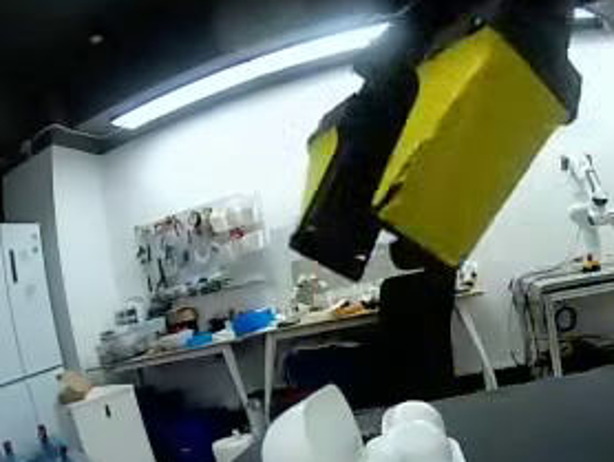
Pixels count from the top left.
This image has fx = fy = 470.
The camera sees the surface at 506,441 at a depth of 0.40 meters.
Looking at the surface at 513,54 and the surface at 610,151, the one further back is the surface at 610,151.
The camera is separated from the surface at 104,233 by 3.81 meters.
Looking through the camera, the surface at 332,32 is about 2.77 meters away.
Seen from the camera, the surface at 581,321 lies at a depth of 2.56 meters.
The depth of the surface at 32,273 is 3.08 meters.
